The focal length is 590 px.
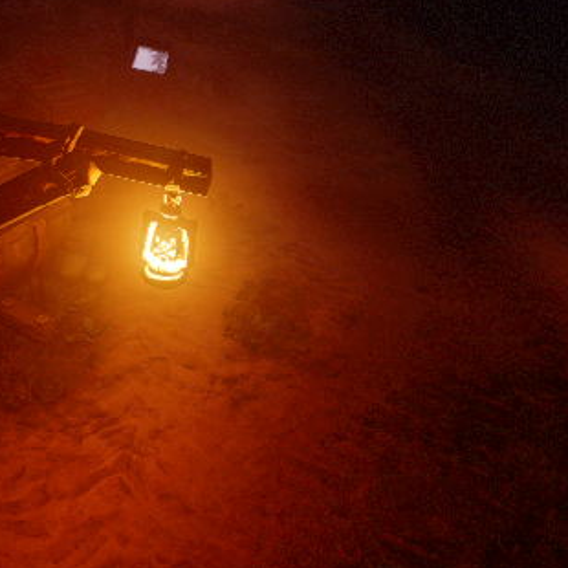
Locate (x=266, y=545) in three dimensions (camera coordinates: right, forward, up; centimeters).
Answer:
(-10, 468, -194)

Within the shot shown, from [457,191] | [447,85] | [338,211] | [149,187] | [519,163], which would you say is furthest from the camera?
[447,85]

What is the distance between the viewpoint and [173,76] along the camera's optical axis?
1033 centimetres

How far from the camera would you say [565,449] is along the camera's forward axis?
230 inches

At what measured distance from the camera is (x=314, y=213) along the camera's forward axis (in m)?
8.10

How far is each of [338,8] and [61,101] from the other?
11.7m

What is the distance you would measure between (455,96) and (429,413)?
9197mm

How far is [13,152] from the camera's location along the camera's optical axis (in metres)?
2.68

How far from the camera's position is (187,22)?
41.4 feet

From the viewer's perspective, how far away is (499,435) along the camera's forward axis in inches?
230

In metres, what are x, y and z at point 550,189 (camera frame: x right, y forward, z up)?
(4.90, 10.19, 1.75)

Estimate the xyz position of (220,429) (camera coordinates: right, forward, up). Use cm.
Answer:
(-52, 534, -124)

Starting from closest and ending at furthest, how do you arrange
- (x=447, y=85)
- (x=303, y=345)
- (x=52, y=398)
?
1. (x=52, y=398)
2. (x=303, y=345)
3. (x=447, y=85)

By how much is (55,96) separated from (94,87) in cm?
289

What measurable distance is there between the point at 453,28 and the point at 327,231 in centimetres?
1052

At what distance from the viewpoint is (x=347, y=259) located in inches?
295

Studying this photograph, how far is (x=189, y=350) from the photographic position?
5901mm

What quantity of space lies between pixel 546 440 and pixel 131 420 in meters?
4.02

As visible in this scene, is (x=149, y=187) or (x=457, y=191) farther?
(x=457, y=191)

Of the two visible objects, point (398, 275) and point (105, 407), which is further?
point (398, 275)

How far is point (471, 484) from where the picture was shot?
5370 millimetres

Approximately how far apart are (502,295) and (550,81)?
10.6 meters

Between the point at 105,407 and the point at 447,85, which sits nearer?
the point at 105,407
